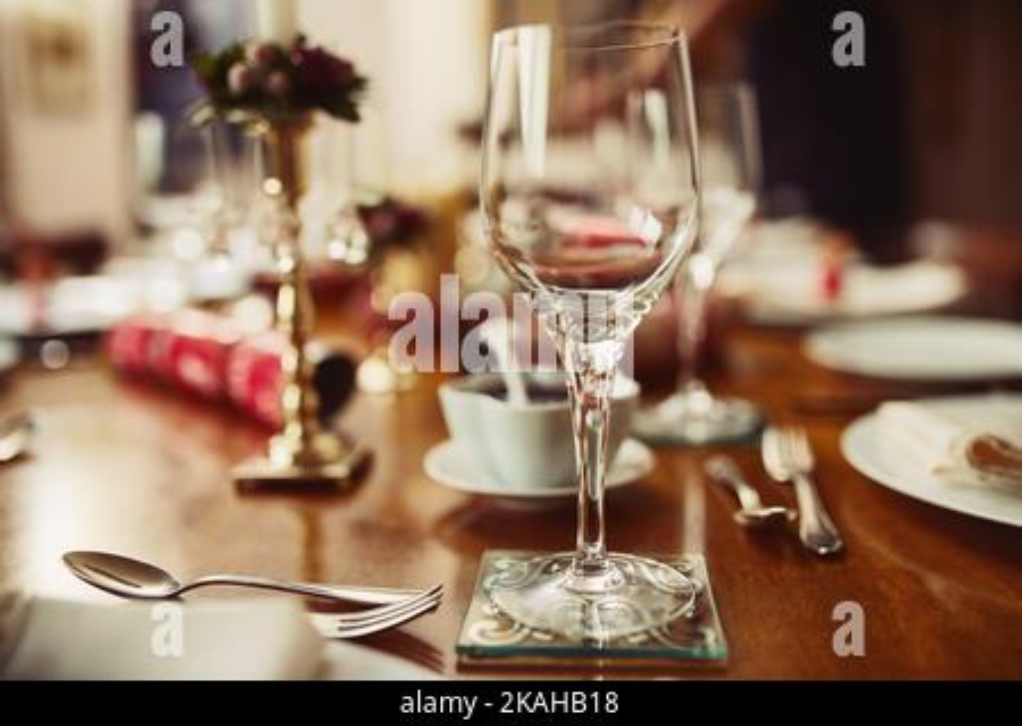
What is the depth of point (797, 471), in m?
0.699
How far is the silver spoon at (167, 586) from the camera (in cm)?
52.4
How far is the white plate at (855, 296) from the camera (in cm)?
134.7
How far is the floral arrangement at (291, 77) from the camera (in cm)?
71.6
